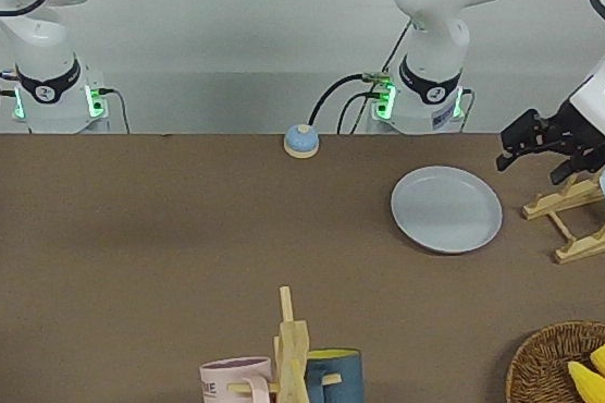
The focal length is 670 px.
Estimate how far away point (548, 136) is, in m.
0.887
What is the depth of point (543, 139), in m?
0.898
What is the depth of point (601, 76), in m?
0.783
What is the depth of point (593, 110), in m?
0.771
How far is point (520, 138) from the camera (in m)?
0.891
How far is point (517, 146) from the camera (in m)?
0.913
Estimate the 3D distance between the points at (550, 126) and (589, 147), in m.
0.071
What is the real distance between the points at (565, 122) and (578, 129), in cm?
1.9
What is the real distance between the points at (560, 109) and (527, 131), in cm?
4.9
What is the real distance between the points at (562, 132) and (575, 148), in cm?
3.5
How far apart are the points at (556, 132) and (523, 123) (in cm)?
4.3
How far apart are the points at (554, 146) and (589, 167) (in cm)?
8.6
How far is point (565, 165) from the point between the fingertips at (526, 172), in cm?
5.4
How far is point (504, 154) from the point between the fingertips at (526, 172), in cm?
6.1
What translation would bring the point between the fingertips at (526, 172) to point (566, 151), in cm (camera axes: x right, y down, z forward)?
3.0, -2.1, -6.0
